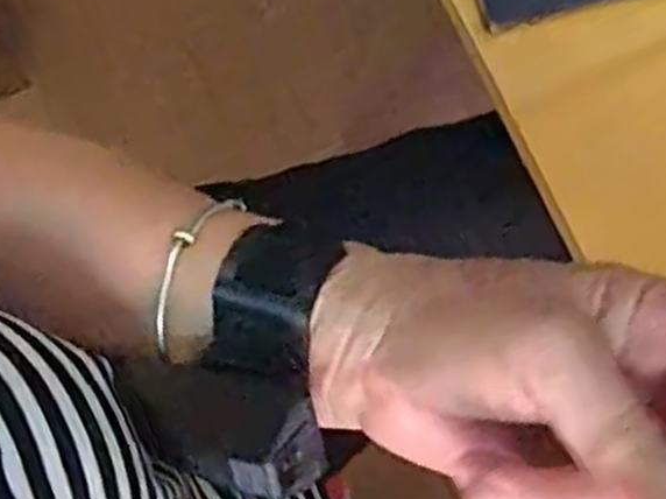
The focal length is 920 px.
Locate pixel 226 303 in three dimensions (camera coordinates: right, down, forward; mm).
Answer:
(-35, 18, 295)

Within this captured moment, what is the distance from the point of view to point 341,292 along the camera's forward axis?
28.2 centimetres

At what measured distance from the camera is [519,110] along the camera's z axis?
0.468 metres

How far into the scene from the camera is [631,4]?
0.487 metres

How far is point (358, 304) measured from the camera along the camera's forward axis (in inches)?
11.03

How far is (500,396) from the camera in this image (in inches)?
10.24

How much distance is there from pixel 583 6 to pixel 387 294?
270 millimetres

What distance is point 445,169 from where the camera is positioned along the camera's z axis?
55.0cm

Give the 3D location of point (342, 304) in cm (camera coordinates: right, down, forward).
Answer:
(0.3, 1.7, 28.1)

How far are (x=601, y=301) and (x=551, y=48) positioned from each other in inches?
9.36

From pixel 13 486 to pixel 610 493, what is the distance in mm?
156

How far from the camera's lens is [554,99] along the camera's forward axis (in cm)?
47.3

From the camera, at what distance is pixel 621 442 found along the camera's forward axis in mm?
246

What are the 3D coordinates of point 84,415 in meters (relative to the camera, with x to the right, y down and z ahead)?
(-0.070, 0.047, 0.253)

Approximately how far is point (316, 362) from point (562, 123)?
0.789ft

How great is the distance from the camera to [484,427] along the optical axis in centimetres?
27.5

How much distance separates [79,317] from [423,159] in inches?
11.69
